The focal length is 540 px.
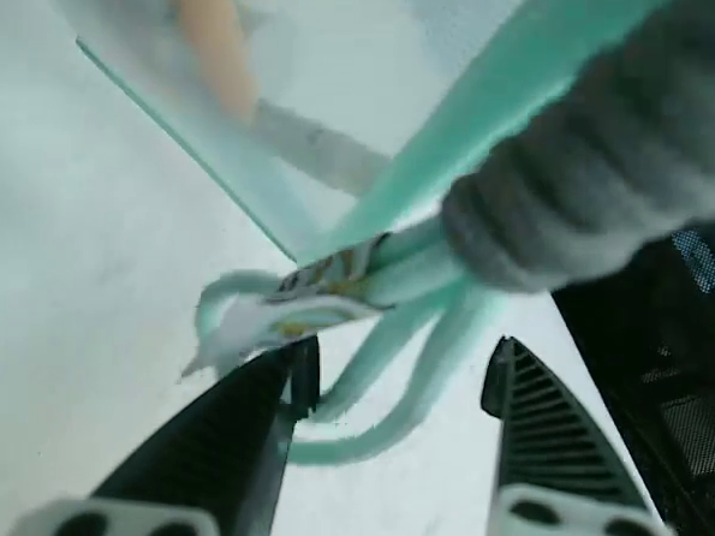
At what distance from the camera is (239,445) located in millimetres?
94

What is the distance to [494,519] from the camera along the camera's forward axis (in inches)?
2.92

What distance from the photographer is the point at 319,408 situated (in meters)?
0.13

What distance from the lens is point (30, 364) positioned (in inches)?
9.24

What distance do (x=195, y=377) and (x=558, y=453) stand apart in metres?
0.22

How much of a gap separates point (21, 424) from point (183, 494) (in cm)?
18.2

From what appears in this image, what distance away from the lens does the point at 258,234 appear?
1.110 ft

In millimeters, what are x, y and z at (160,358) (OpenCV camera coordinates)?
(-97, 45, 268)

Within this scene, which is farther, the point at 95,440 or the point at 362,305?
the point at 95,440

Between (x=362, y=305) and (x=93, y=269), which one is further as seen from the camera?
(x=93, y=269)

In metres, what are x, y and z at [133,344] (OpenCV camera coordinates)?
(-0.108, 0.037, 0.265)

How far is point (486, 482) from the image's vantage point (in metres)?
0.36

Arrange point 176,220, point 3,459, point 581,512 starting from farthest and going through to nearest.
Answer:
point 176,220 > point 3,459 > point 581,512

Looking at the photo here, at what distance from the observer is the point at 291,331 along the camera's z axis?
11.5 cm

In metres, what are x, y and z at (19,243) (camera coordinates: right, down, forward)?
(-0.156, -0.011, 0.254)

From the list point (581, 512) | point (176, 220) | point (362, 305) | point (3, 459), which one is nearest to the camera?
point (581, 512)

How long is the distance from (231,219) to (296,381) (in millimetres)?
230

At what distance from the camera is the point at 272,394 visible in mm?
108

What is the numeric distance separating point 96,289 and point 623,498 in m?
0.25

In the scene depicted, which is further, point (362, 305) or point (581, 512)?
point (362, 305)

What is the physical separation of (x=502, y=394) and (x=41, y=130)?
280 mm

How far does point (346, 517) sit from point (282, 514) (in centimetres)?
3.8

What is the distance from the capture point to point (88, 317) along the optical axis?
10.15 inches
